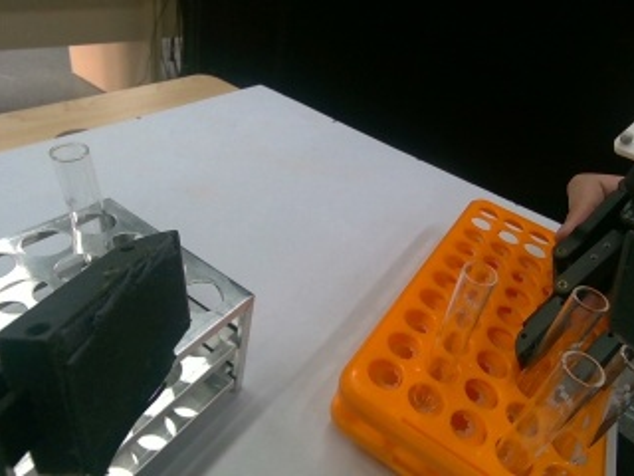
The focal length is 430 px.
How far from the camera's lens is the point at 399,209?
1.383 feet

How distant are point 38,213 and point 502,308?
330 mm

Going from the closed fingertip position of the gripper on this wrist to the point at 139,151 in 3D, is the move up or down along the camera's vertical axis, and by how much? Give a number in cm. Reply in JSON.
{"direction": "up", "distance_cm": 8.8}

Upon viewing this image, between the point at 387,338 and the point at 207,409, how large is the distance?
10.1 cm

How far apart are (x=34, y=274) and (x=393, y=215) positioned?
29.7 cm

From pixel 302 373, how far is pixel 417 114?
1010 mm

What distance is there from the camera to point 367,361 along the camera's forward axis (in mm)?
213

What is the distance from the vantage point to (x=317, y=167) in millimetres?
456

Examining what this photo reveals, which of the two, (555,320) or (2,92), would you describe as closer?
(555,320)

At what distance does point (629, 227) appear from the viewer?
218 millimetres

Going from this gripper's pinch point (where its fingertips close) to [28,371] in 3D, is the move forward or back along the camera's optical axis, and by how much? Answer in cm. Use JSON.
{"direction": "back", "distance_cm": 5.4}

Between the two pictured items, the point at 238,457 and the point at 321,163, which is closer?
the point at 238,457

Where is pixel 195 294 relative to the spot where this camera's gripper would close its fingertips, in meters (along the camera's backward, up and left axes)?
(-0.084, -0.018, 0.073)

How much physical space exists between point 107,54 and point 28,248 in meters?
1.97

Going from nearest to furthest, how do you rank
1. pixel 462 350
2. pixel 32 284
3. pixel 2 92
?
pixel 32 284 < pixel 462 350 < pixel 2 92

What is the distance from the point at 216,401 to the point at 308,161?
0.29m

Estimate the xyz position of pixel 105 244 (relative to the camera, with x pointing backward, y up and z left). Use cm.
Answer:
(-20.8, -0.3, 9.7)

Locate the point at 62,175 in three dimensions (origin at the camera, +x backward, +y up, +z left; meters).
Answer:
(-0.194, 0.027, 0.109)

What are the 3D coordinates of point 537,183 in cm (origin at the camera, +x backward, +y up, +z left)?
(-100.5, 13.3, -54.0)

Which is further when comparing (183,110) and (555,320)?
(183,110)

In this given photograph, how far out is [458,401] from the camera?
0.20 meters

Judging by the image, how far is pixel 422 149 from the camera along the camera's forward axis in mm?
1162

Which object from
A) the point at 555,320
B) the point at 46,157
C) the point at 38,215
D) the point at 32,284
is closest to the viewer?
the point at 32,284

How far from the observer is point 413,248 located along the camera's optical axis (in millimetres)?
376

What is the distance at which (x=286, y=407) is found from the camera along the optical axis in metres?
0.24

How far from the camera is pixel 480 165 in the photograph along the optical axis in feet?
3.53

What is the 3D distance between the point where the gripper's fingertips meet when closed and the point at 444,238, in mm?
214
